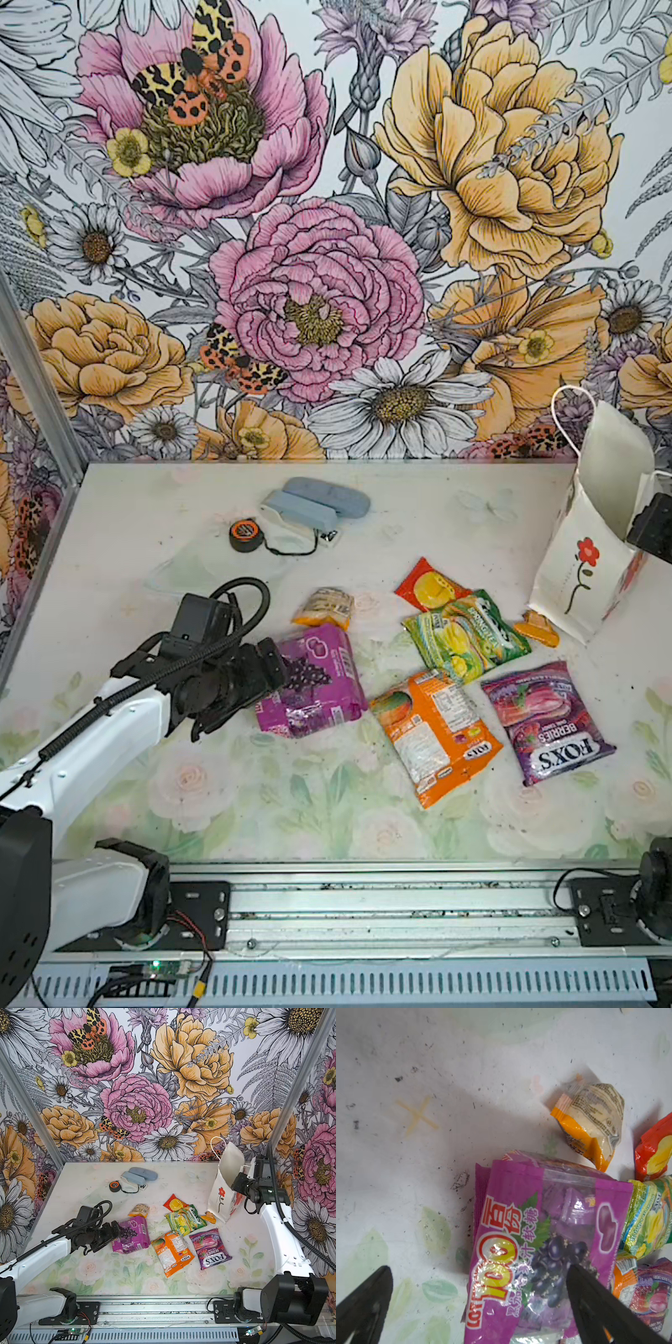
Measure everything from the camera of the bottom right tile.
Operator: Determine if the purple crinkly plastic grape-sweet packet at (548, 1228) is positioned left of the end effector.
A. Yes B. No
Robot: B. No
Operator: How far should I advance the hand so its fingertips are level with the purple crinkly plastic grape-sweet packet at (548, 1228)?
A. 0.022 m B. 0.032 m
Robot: B. 0.032 m
